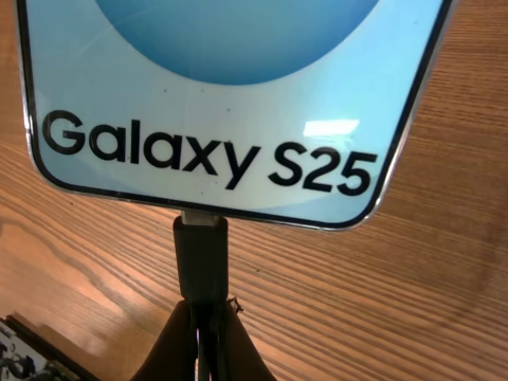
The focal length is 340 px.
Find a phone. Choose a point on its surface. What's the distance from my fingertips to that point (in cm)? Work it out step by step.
Where the fingertips would meet: at (204, 315), depth ≈ 9.5 cm
Phone: at (223, 107), depth ≈ 5.9 cm
Forward = object depth − fingertip depth = 5.9 − 9.5 = -3.6 cm
Right of the fingertips ≈ 0.3 cm
Down from the fingertips ≈ -4.9 cm
Straight-line distance = √(forward² + right² + down²) = √((-3.6)² + 0.3² + (-4.9)²) = 6.1 cm
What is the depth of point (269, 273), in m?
0.314
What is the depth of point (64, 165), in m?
0.067
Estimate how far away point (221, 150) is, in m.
0.062
